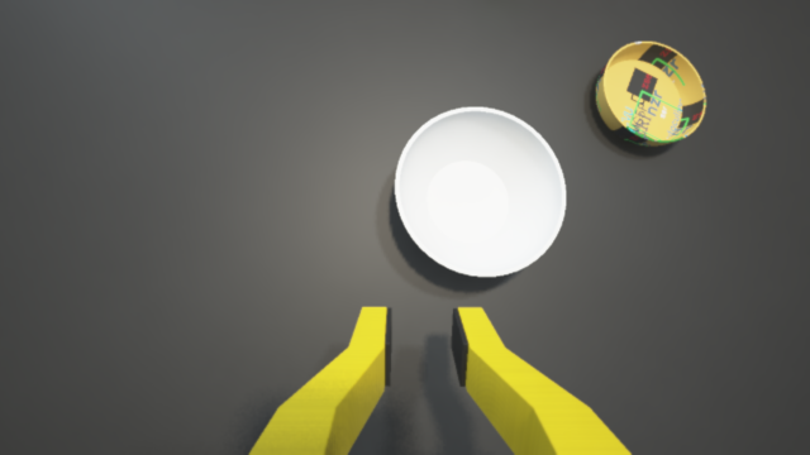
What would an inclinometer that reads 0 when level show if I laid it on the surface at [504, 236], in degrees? 43
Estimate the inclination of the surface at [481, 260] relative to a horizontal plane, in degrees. 53
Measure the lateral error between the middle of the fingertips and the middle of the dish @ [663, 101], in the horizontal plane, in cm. 20.4
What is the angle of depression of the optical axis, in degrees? 78
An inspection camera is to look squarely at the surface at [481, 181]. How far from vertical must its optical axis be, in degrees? 0
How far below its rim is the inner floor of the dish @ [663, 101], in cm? 1.3
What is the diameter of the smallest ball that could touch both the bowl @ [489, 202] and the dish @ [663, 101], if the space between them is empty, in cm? 5.9
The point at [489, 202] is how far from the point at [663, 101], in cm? 14.0
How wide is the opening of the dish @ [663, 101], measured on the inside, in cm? 6.5
